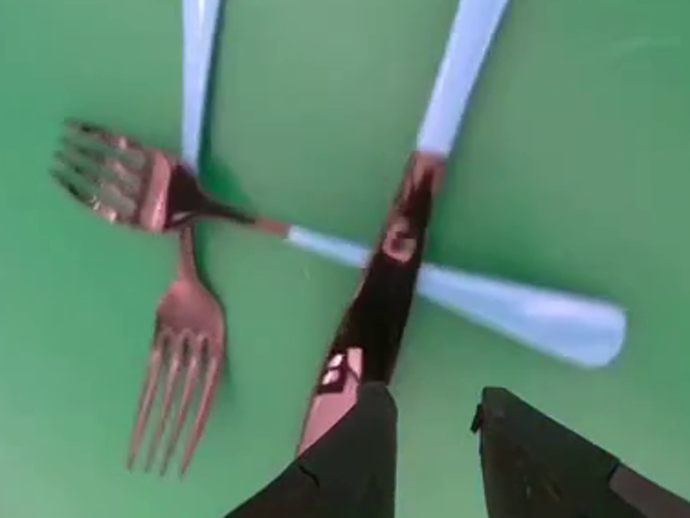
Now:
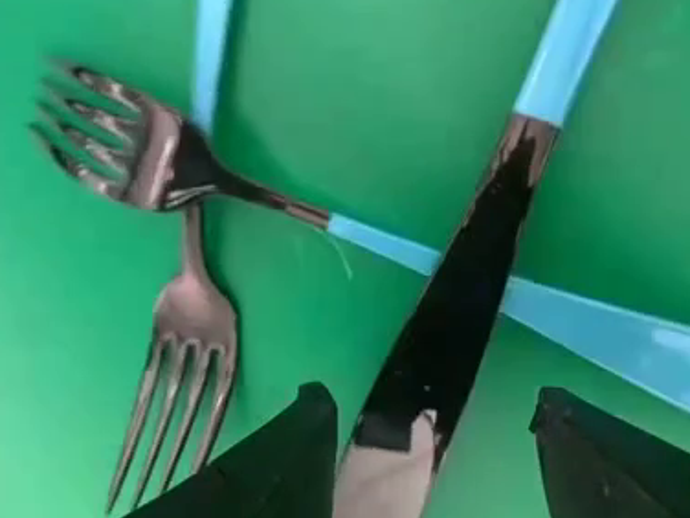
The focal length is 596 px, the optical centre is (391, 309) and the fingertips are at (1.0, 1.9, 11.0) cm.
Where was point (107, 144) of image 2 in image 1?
[117, 183]
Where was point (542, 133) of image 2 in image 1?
[437, 163]
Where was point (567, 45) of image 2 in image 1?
[449, 100]
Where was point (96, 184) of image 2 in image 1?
[108, 214]
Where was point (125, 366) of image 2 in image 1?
[133, 358]
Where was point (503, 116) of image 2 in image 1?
[411, 151]
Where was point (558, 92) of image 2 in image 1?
[446, 131]
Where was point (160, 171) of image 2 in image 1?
[160, 202]
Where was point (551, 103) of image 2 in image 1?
[441, 140]
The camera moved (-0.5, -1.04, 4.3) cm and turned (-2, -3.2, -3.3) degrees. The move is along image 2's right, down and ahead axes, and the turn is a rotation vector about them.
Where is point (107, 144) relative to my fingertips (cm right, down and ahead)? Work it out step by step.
Same point in image 1: (117, 183)
Lens distortion: small
Without the rotation = (117, 183) rotated by (2, 3.2, 3.3) degrees = (162, 150)
Shift in x = 162 - 107 = 55 px
Pixels from centre = 162 - 391 = -229 px
Depth = (focal length * move right - pixels from centre * move ahead) / shift = (596 * (-0.5) - (-229) * 4.3) / 55 = (-298 - (-984.7)) / 55 = 686.7 / 55 = 12.5 cm
Right of the camera = (x - centre x) * depth / focal length = (107 - 391) * 12.5 / 596 = -6.0 cm
Down from the camera = (y - centre y) * depth / focal length = (144 - 309) * 12.5 / 596 = -3.5 cm
From the fingertips = (right, down, depth) - fingertips = (-6.0, -3.5, 12.5) - (1.0, 1.9, 11.0) = (-7.0, -5.4, 1.5) cm
Would the fingertips close on that exact spot? no
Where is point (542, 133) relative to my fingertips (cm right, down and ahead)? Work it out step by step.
Same point in image 1: (437, 163)
Lens distortion: small
Without the rotation = (437, 163) rotated by (2, 3.2, 3.3) degrees = (480, 144)
Shift in x = 480 - 542 = -62 px
Pixels from centre = 480 - 391 = 89 px
Depth = (focal length * move right - pixels from centre * move ahead) / shift = (596 * (-0.5) - 89 * 4.3) / (-62) = (-298 - 382.7) / (-62) = -680.7 / (-62) = 11.0 cm
Right of the camera = (x - centre x) * depth / focal length = (542 - 391) * 11.0 / 596 = 2.8 cm
Down from the camera = (y - centre y) * depth / focal length = (133 - 309) * 11.0 / 596 = -3.2 cm
From the fingertips = (right, down, depth) - fingertips = (2.8, -3.2, 11.0) - (1.0, 1.9, 11.0) = (1.8, -5.1, 0.0) cm
Would the fingertips close on that exact spot? no
